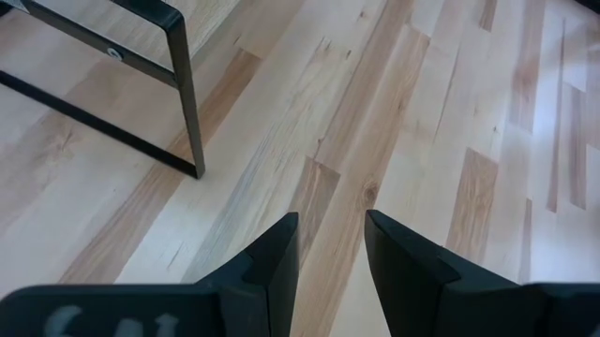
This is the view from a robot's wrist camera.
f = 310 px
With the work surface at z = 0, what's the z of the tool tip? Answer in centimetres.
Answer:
around 17.3 cm
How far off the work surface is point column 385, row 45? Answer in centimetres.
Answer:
around 0.0 cm
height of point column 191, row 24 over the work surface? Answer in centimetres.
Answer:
around 14.8 cm
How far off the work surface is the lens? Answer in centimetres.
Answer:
around 27.6 cm
